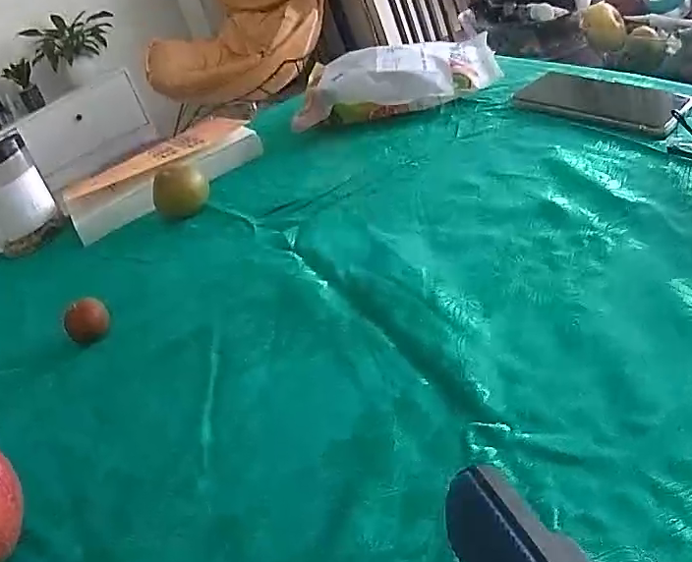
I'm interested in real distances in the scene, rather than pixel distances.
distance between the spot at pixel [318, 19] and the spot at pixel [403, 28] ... 47.9 centimetres
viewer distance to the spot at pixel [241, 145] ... 58.5 centimetres
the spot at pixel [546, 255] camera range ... 32.6 centimetres
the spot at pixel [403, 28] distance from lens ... 229.8 centimetres
